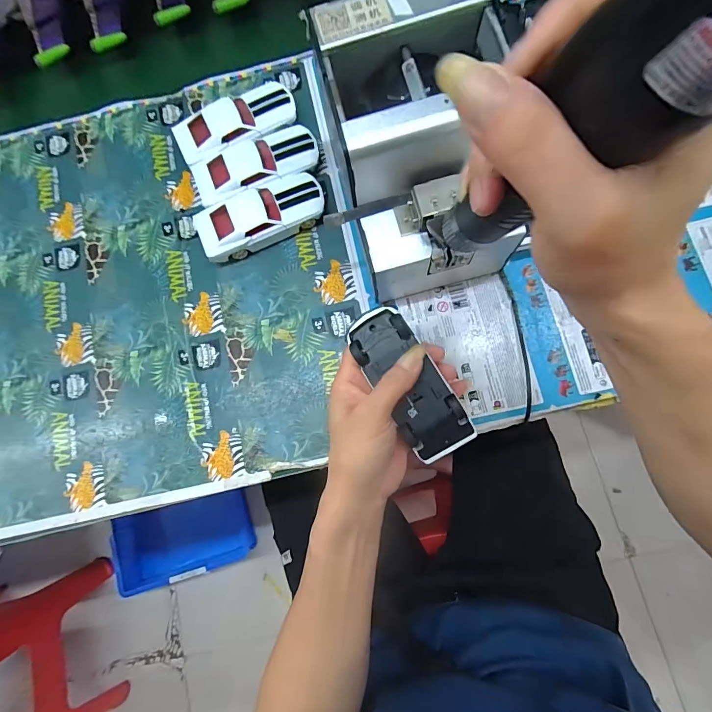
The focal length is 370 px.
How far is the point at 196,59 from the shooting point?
1.655 ft

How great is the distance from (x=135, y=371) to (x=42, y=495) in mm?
152

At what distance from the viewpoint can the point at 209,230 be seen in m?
0.366

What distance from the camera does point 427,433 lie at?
0.965 ft

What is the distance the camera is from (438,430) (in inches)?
11.57

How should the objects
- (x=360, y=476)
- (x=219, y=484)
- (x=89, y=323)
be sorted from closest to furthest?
(x=360, y=476), (x=219, y=484), (x=89, y=323)

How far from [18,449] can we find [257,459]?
254 mm

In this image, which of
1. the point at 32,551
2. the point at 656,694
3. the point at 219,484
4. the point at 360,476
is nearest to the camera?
the point at 360,476

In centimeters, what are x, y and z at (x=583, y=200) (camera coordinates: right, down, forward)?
(6.9, -4.7, 11.2)

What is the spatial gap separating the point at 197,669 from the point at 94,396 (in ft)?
3.501

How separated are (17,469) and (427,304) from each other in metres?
0.447

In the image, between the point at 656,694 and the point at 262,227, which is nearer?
the point at 262,227

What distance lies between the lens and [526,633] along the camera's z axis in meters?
0.368

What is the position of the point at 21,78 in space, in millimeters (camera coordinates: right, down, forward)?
(-424, -351, 468)

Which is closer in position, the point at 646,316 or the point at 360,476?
the point at 646,316

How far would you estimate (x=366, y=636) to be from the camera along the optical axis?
31.7 centimetres

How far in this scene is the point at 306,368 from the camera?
0.362 metres

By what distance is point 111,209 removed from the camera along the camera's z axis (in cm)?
41.4

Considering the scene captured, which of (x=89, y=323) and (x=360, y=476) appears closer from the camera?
(x=360, y=476)

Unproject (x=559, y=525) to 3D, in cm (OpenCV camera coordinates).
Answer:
(25.6, 21.3, 46.5)

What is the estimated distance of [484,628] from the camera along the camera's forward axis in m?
0.387

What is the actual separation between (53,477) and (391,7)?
0.502m

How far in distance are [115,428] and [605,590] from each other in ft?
1.896
